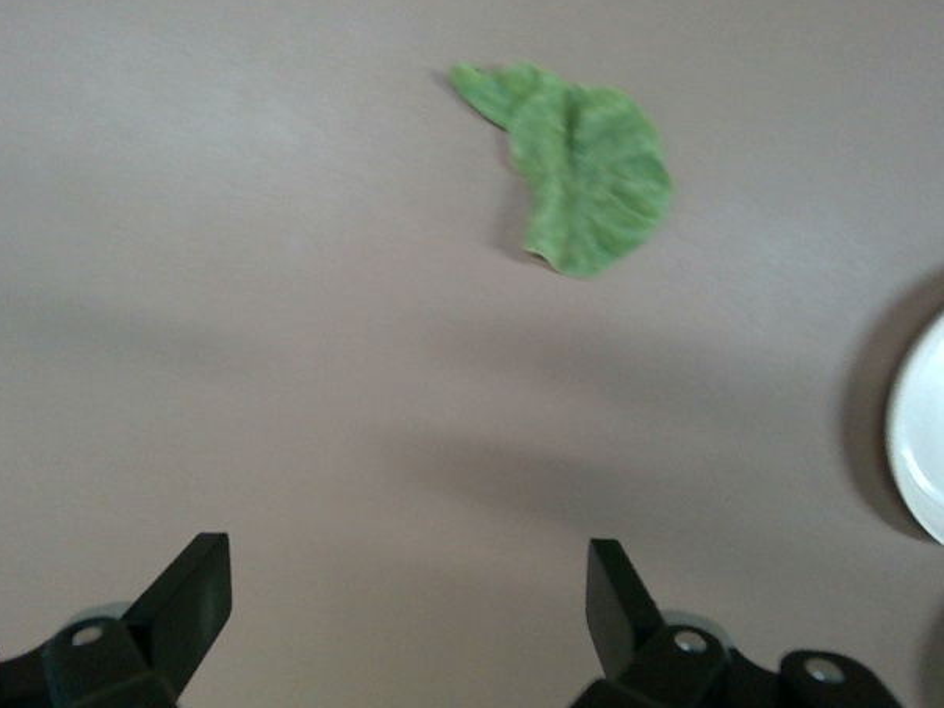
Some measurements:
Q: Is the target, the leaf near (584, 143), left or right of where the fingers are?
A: right
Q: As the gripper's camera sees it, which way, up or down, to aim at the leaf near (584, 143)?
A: up
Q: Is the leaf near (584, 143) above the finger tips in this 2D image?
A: yes
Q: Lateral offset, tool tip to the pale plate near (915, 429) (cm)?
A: right: 30.8 cm
